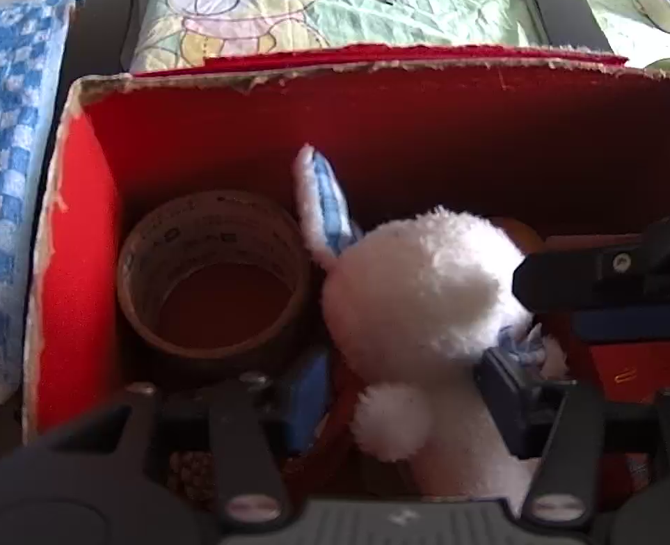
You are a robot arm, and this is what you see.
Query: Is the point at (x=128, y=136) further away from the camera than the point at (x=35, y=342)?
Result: Yep.
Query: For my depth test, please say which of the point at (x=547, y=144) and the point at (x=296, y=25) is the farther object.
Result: point at (x=296, y=25)
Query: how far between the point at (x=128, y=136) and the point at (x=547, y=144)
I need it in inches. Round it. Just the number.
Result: 7
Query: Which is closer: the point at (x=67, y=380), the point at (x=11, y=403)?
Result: point at (x=67, y=380)
